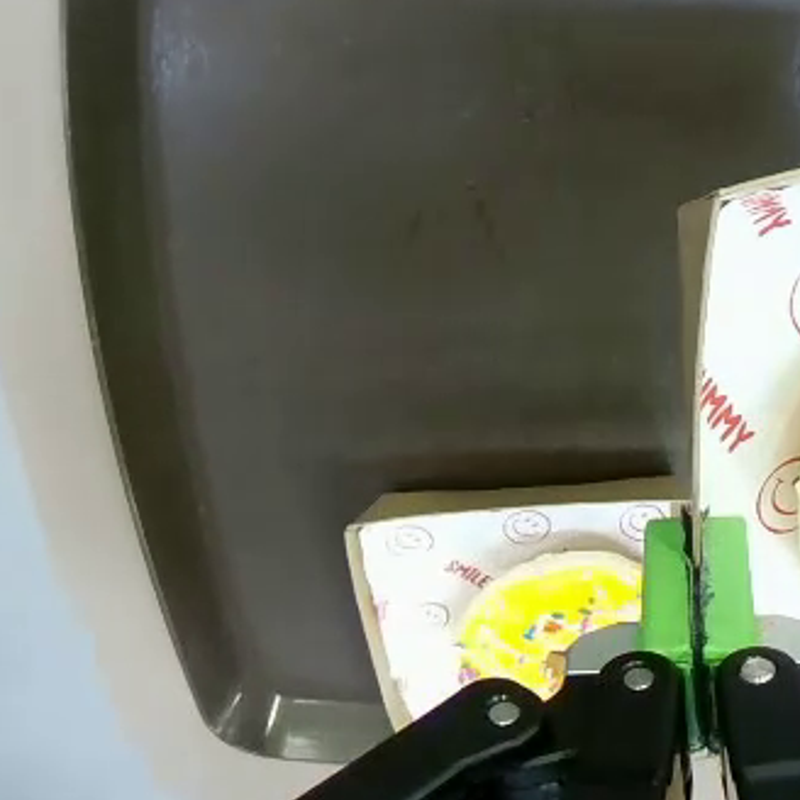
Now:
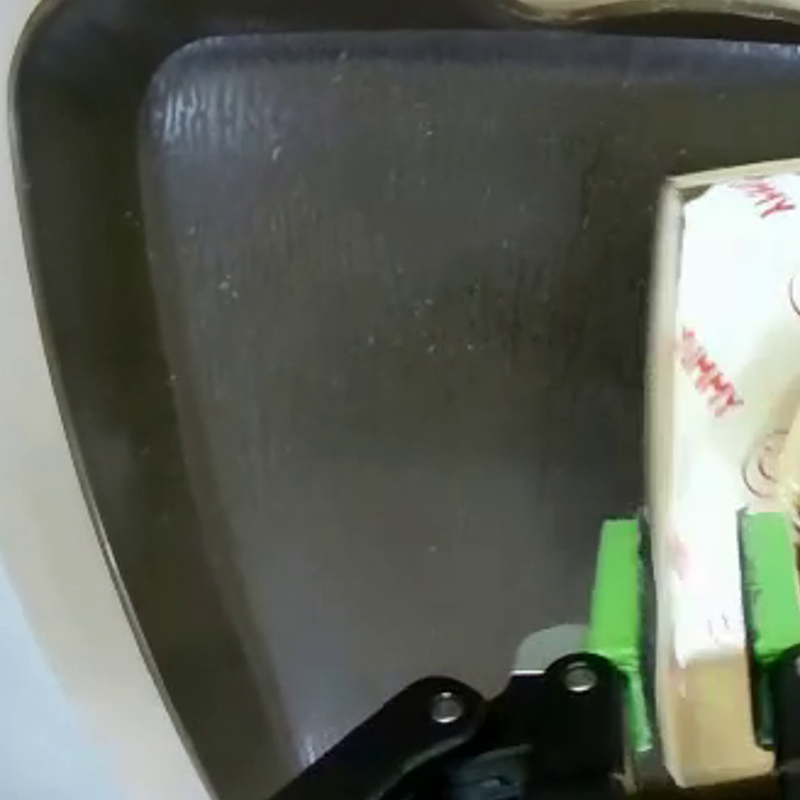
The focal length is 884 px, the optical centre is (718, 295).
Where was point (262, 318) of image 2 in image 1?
[208, 32]
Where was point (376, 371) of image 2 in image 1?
[282, 68]
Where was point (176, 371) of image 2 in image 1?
[144, 79]
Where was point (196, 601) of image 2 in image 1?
[133, 274]
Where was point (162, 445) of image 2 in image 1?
[125, 136]
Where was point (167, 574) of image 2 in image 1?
[114, 245]
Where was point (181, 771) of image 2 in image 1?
[102, 478]
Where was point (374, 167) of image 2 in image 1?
out of view
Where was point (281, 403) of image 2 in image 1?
[215, 97]
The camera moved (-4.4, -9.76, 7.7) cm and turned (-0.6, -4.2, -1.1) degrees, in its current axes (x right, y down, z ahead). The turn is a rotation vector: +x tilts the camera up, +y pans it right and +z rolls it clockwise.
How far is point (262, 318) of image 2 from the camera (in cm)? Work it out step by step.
Match in image 1: (208, 32)
Lens distortion: too large to triangulate
Depth ≈ 18.3 cm
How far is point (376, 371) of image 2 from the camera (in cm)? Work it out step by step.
Match in image 1: (282, 68)
Lens distortion: too large to triangulate
Depth ≈ 19.2 cm
